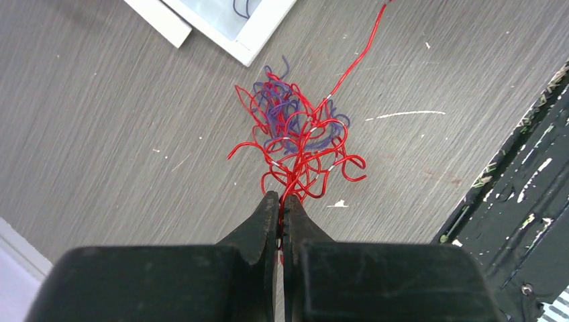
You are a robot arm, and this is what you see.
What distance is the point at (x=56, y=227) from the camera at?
42.7 centimetres

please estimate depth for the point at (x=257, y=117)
34.5 centimetres

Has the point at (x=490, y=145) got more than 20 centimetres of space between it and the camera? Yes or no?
yes

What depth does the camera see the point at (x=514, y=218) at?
28.3 centimetres

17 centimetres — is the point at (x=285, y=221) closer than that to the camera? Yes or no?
yes

